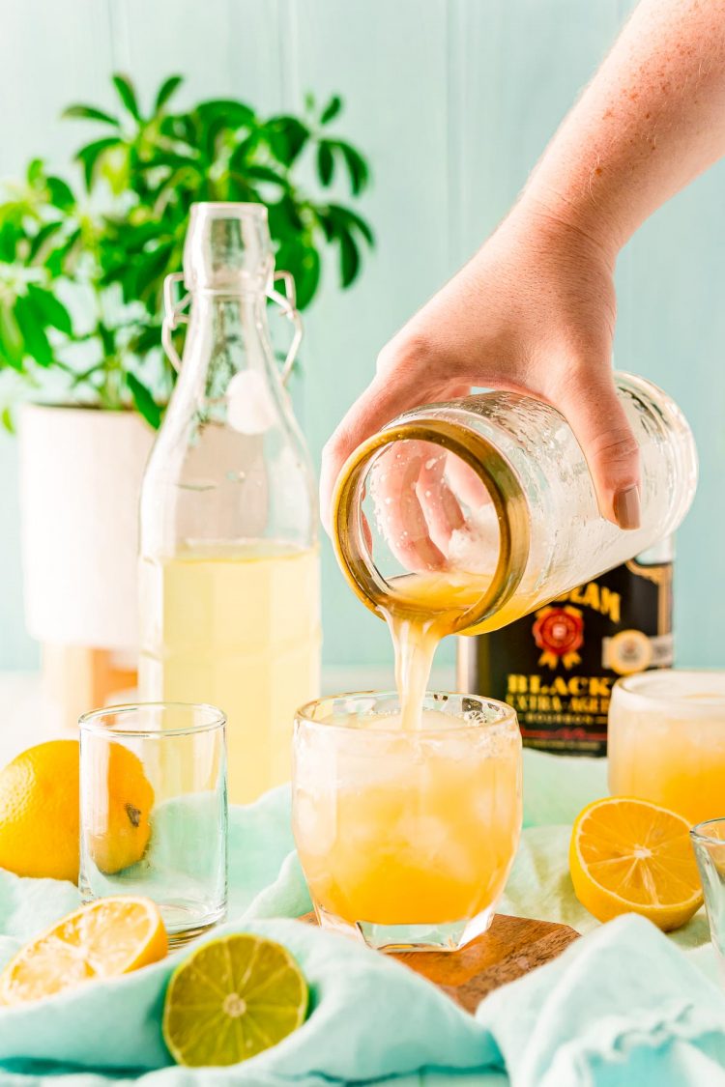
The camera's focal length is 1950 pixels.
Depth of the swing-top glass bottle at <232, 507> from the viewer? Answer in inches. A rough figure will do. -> 36in.
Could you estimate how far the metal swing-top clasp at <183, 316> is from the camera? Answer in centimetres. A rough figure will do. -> 95cm.
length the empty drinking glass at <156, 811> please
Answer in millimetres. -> 86mm.
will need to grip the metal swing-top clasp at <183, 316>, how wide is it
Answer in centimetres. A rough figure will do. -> 7cm.
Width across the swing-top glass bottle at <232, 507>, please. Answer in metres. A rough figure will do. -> 0.08m.
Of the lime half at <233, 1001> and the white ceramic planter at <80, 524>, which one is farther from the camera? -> The white ceramic planter.
